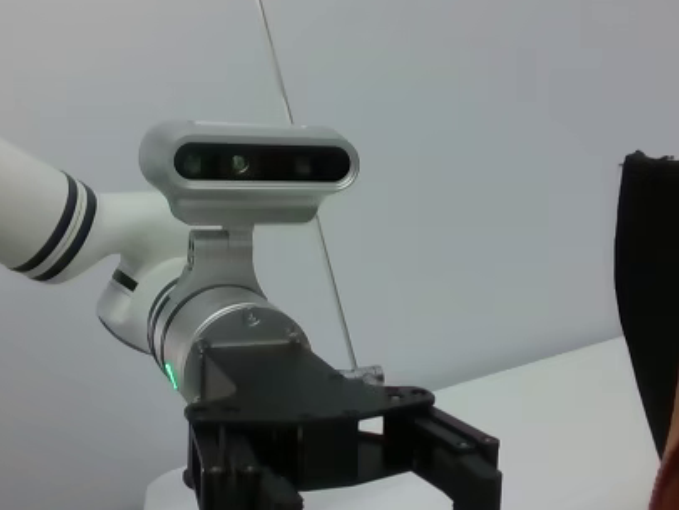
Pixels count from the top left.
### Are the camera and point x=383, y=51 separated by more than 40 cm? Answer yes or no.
yes

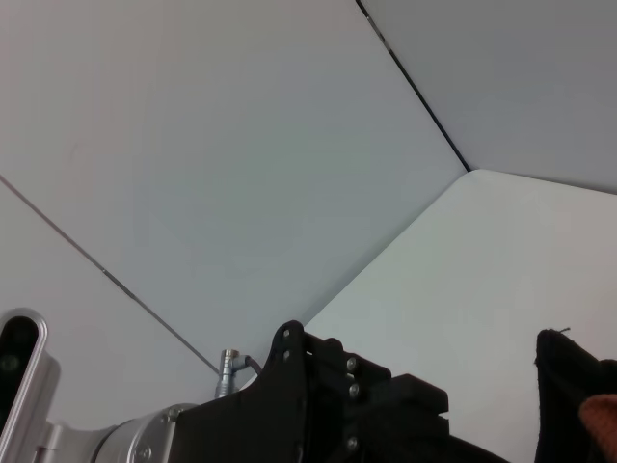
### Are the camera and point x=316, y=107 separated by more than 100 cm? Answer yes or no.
no

